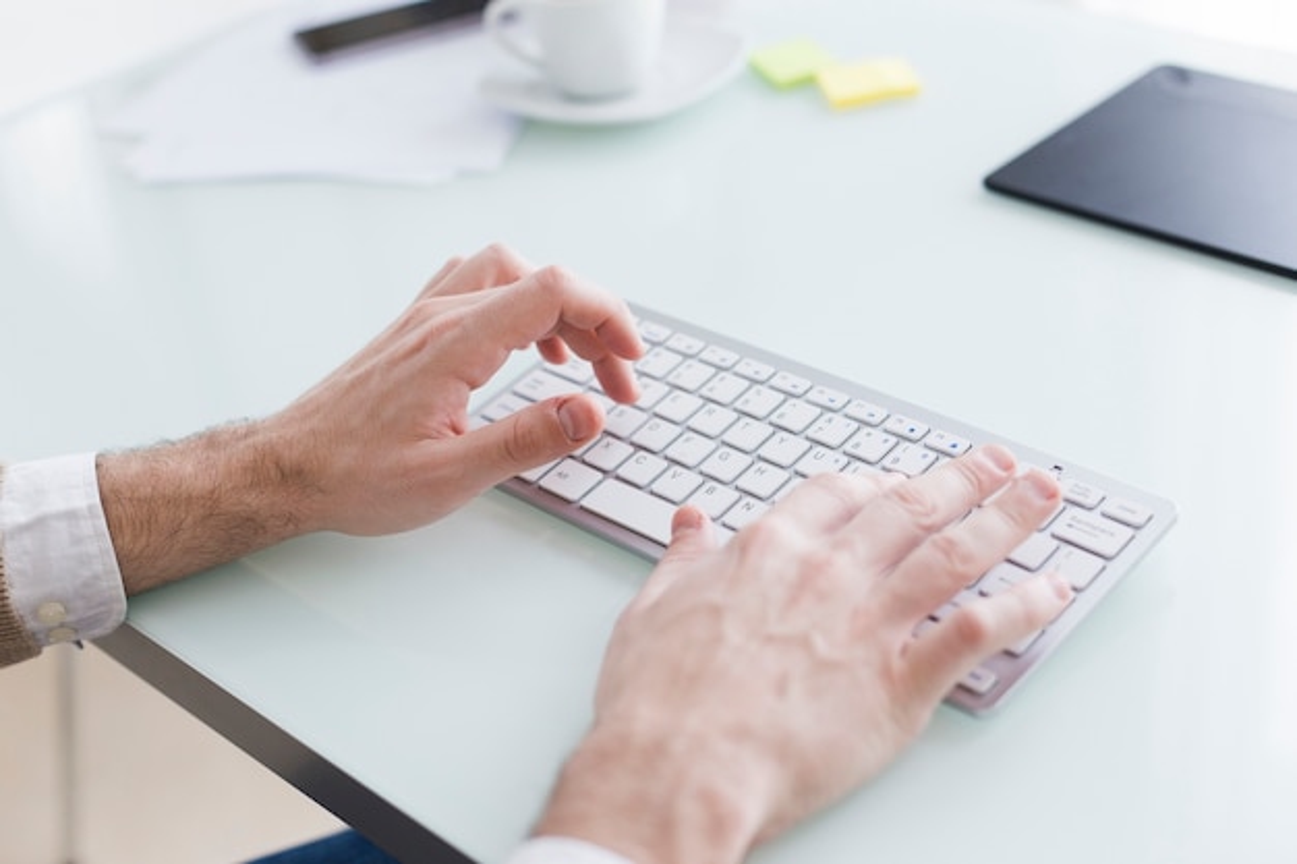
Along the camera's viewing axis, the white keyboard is 33.8 in out.
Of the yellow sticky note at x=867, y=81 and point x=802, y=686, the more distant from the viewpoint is the yellow sticky note at x=867, y=81.
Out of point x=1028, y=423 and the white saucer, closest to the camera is point x=1028, y=423.
